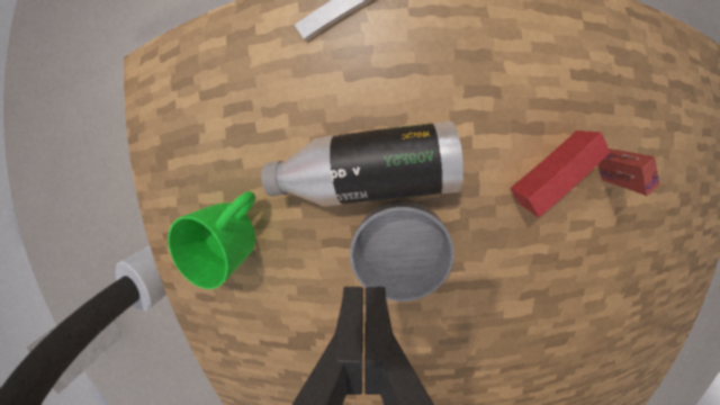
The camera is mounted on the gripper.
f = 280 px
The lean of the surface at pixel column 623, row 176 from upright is 0°.
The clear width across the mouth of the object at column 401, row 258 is 8.3 centimetres.
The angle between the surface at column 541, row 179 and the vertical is 1°.
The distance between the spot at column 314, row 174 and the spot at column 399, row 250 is 11.4 centimetres.
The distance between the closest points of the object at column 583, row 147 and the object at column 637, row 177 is 1.8 centimetres.
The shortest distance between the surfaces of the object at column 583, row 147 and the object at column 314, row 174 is 5.8 centimetres.
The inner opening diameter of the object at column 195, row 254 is 7.1 centimetres.
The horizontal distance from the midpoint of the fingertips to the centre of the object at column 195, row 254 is 17.2 centimetres.
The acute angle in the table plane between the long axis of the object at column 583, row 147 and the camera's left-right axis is 40°.
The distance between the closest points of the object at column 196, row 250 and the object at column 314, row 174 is 1.7 centimetres.
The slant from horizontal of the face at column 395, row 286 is 85°.
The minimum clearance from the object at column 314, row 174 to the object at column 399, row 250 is 0.6 centimetres.
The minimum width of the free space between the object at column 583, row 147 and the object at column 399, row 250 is 7.1 centimetres.
